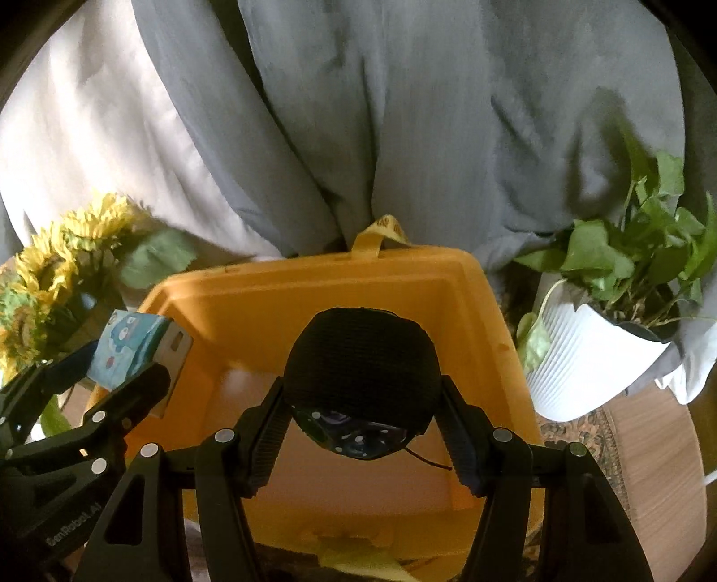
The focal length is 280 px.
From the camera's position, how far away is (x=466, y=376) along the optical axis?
0.534 ft

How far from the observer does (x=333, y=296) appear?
220 mm

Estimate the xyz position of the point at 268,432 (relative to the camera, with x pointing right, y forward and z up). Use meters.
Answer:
(-0.031, 0.080, -0.041)

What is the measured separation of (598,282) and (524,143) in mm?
187

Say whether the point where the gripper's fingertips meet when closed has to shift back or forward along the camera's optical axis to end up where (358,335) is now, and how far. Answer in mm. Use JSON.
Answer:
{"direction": "back", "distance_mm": 37}

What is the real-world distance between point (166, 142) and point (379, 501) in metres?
0.456

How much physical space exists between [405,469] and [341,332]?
0.614 ft

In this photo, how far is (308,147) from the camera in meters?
0.216

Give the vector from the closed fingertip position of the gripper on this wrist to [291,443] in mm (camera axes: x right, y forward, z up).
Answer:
(-70, 111, -95)

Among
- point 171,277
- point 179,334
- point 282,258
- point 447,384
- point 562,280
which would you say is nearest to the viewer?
point 447,384

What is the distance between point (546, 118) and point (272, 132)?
9.94 inches

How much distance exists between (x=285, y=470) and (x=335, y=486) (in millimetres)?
51

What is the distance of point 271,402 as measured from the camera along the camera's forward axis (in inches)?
3.57

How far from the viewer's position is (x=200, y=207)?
0.954ft

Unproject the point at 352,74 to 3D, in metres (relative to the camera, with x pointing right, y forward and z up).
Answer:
(-0.009, 0.172, 0.199)

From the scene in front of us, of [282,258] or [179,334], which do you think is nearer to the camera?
[179,334]

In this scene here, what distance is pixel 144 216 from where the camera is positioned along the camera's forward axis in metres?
0.239

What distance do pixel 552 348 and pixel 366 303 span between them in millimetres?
157

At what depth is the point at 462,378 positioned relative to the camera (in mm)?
172

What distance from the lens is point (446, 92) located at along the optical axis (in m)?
0.140

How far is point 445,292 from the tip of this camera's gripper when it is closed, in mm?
111

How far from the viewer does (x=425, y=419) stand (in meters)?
0.087

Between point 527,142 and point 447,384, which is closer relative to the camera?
point 447,384

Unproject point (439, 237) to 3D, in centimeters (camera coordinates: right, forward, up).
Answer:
(7.2, 24.7, 6.6)

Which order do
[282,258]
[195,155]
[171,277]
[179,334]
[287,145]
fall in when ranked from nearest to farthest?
[179,334] < [287,145] < [171,277] < [195,155] < [282,258]

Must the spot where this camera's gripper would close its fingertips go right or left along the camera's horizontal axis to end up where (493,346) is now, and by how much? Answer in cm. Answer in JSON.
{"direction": "right", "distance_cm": 7.0}
